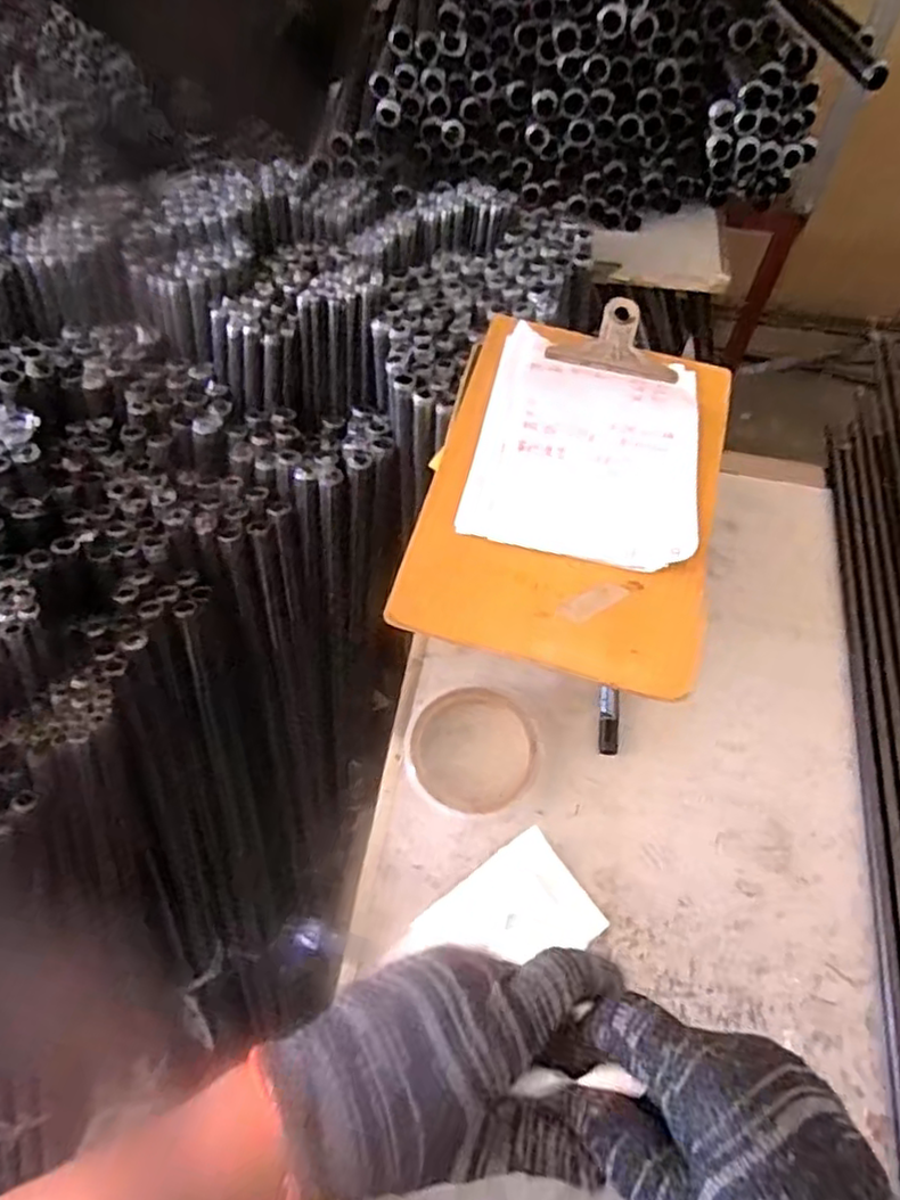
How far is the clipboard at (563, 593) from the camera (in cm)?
53.4
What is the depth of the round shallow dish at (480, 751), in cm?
54.0
